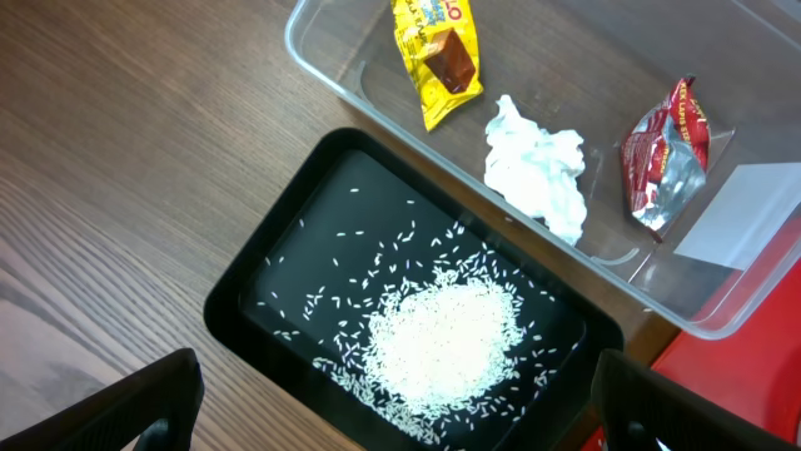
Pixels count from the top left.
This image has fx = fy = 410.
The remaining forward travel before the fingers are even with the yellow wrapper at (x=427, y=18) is 0.234 m.
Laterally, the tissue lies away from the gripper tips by 0.097 m right.
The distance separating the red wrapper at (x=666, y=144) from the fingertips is 0.274 m.
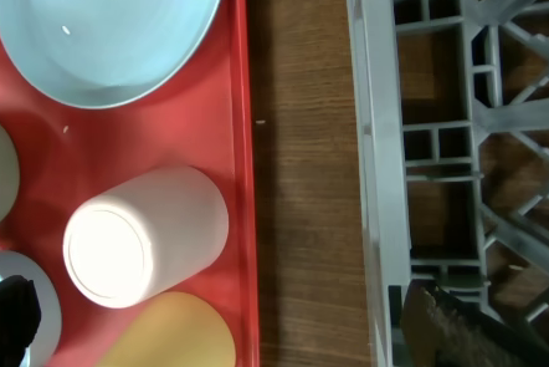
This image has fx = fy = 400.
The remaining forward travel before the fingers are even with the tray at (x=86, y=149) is 0.201 m.
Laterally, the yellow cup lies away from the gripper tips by 0.023 m left.
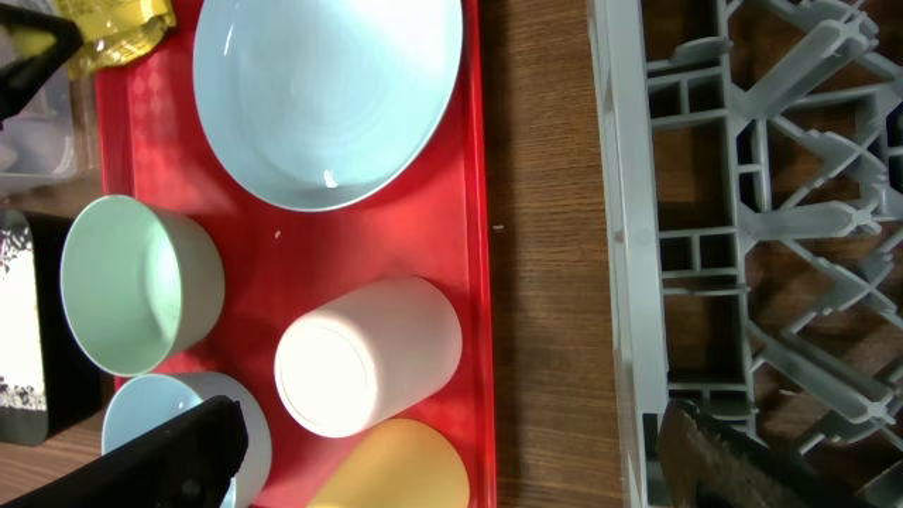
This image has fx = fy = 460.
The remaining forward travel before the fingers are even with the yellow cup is 0.095 m.
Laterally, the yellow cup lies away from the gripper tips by 0.023 m left.
